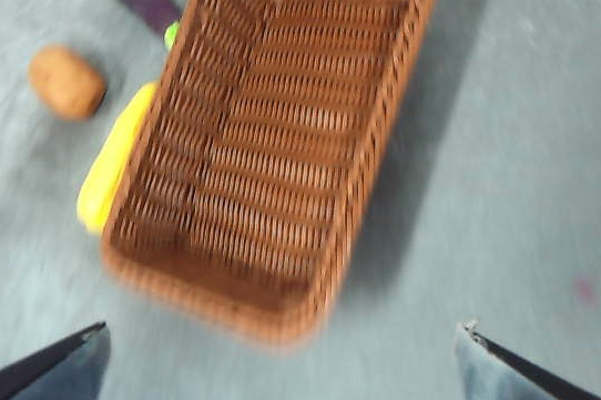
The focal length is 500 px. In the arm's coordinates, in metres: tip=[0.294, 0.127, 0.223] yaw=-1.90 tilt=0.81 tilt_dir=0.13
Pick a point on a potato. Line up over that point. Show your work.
Potato: pixel (67, 83)
Going straight down, the gripper lands at: (430, 382)
Error right in the image ~ -0.305 m
Error up in the image ~ 0.270 m
Image right, in the arm's axes = (cos(yaw), sin(yaw)) = (cos(-1.90), sin(-1.90)) = (-0.323, -0.946)
Image up, in the arm's axes = (-sin(yaw), cos(yaw)) = (0.946, -0.323)
Move = error right * image right + error up * image up = -0.305 * (-0.323, -0.946) + 0.270 * (0.946, -0.323) = (0.354, 0.201) m
Goal = tip + move = (0.294, 0.127) + (0.354, 0.201) = (0.648, 0.328) m
Length of the move = sqrt(0.354**2 + 0.201**2) = 0.407 m
Lined up already (within 0.02 m)? 0.407 >= 0.02, so no
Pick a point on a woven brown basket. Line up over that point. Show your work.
Woven brown basket: pixel (234, 222)
Going straight down, the gripper lands at: (430, 382)
Error right in the image ~ -0.142 m
Error up in the image ~ 0.124 m
Image right, in the arm's axes = (cos(yaw), sin(yaw)) = (cos(-1.90), sin(-1.90)) = (-0.323, -0.946)
Image up, in the arm's axes = (-sin(yaw), cos(yaw)) = (0.946, -0.323)
Move = error right * image right + error up * image up = -0.142 * (-0.323, -0.946) + 0.124 * (0.946, -0.323) = (0.163, 0.094) m
Goal = tip + move = (0.294, 0.127) + (0.163, 0.094) = (0.457, 0.221) m
Length of the move = sqrt(0.163**2 + 0.094**2) = 0.188 m
Lined up already (within 0.02 m)? 0.188 >= 0.02, so no
